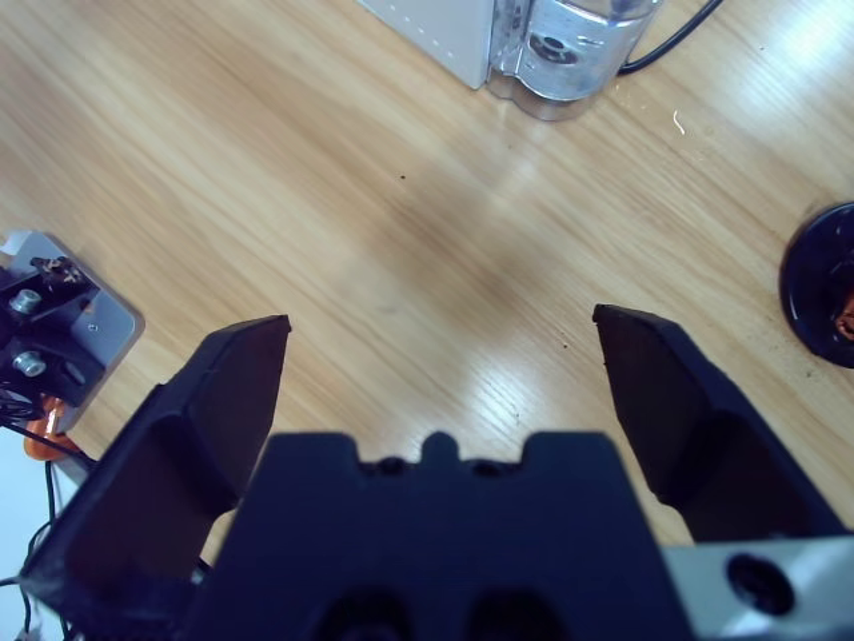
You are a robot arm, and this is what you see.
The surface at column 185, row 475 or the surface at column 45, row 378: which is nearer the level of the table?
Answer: The one that's lower is the surface at column 45, row 378.
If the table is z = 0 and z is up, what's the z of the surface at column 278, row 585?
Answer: Measured up from the table, the surface at column 278, row 585 is at 23.5 cm.
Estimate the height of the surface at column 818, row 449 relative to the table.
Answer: The surface at column 818, row 449 is 0.0 cm above the table.
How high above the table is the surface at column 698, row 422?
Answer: The surface at column 698, row 422 is 19.9 cm above the table.
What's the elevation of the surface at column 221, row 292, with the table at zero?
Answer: Relative to the table, the height of the surface at column 221, row 292 is 0.0 cm.
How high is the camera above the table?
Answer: The lens's height over the table is 27.5 cm.
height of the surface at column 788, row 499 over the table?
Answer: Relative to the table, the height of the surface at column 788, row 499 is 21.4 cm.
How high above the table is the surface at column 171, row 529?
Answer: Relative to the table, the height of the surface at column 171, row 529 is 20.7 cm.
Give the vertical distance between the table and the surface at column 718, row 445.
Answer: The surface at column 718, row 445 is 19.9 cm above the table.
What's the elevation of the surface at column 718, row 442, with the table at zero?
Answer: Measured up from the table, the surface at column 718, row 442 is at 20.0 cm.
